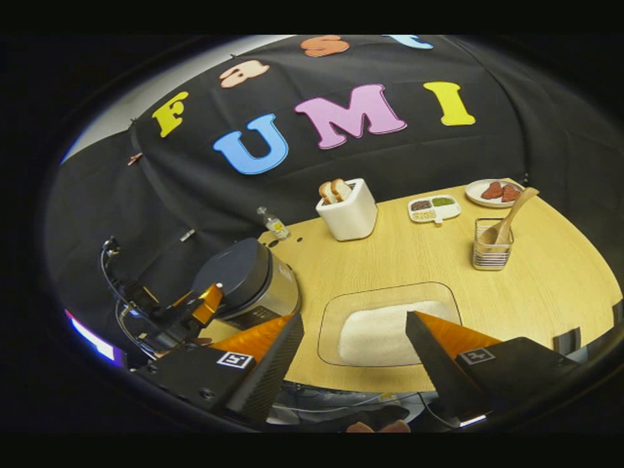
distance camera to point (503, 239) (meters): 0.23
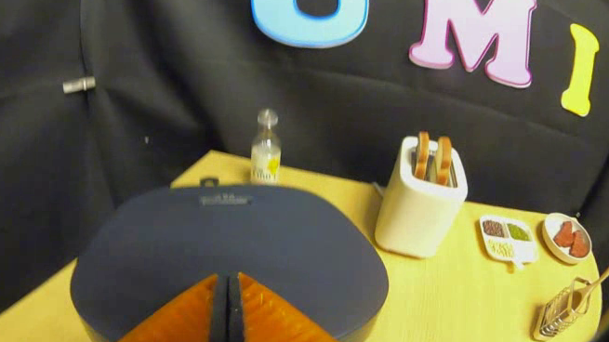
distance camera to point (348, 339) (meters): 0.14
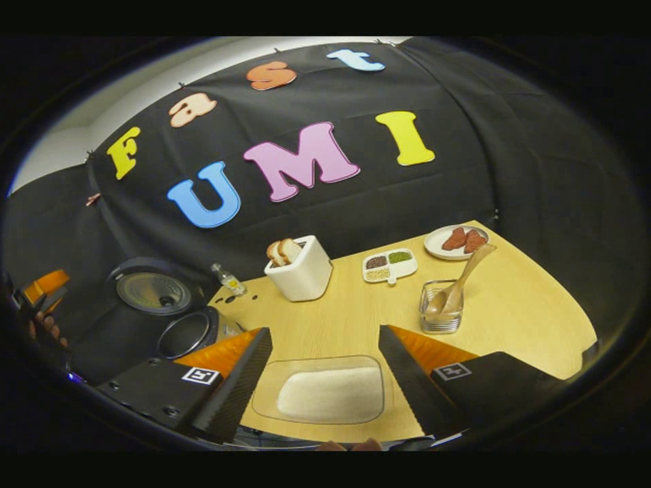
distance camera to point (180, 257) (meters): 0.85
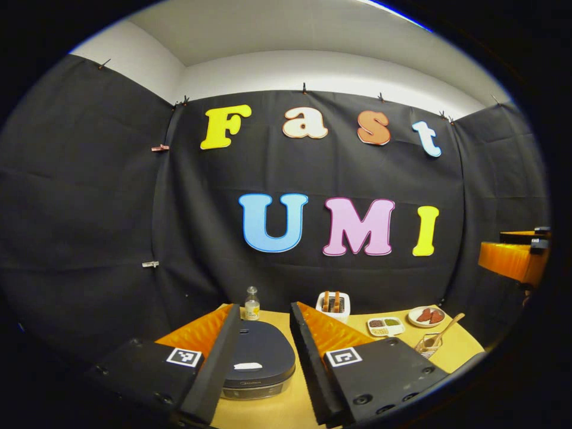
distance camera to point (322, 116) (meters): 0.94
